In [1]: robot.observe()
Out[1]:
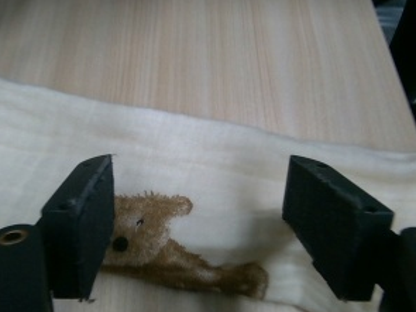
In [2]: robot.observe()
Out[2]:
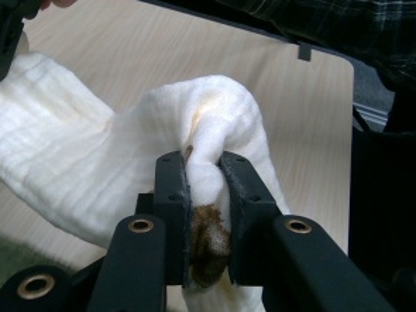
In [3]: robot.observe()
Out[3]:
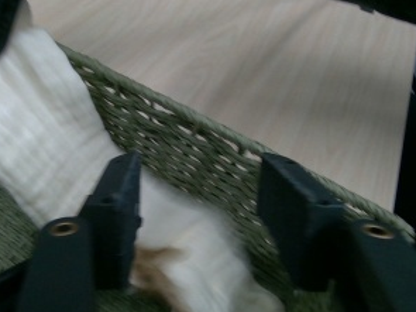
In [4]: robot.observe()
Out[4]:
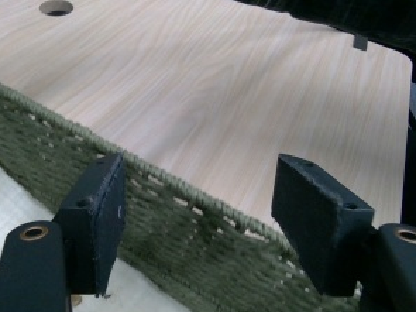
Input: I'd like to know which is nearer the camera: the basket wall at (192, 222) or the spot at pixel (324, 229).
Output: spot at pixel (324, 229)
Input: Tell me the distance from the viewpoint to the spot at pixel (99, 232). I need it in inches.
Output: 2.8
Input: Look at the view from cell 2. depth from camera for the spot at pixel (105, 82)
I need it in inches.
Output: 16.9
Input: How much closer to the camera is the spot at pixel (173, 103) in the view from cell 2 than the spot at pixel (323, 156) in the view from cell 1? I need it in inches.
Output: 1.3
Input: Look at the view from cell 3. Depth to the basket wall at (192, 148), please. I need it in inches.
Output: 7.1
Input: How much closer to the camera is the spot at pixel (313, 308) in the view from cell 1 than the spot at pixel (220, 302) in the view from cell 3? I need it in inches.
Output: 2.4
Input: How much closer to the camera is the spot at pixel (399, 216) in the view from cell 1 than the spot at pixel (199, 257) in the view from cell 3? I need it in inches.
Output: 1.4
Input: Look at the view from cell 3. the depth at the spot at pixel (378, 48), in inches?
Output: 18.4
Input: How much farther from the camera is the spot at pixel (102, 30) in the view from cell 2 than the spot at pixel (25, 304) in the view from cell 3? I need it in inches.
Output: 18.1
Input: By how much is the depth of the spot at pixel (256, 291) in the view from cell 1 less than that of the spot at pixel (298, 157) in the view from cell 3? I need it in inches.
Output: 7.8
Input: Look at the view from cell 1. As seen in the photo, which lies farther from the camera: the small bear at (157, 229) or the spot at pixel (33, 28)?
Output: spot at pixel (33, 28)
